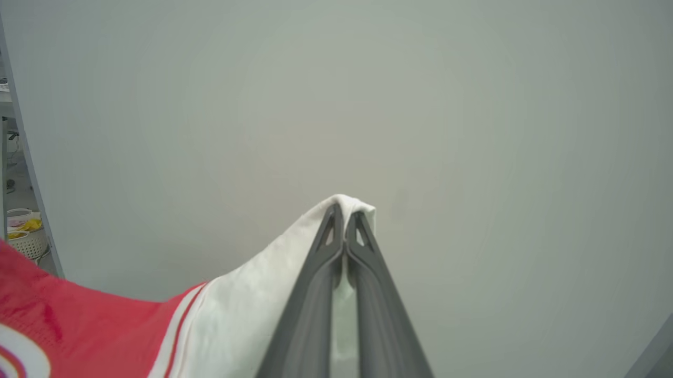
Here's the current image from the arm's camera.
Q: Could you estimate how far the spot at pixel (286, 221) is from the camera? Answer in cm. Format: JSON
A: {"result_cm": 41.5}
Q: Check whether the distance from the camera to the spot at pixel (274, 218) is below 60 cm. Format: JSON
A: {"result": true}
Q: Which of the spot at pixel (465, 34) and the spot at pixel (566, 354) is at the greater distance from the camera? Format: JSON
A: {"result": "spot at pixel (566, 354)"}
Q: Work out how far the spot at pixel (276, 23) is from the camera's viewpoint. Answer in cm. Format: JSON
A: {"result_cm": 34.9}
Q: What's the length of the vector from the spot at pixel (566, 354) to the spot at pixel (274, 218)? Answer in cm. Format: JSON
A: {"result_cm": 48.3}
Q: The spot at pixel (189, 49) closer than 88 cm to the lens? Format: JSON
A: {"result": true}
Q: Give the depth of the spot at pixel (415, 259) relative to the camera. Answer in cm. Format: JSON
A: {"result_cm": 37.8}
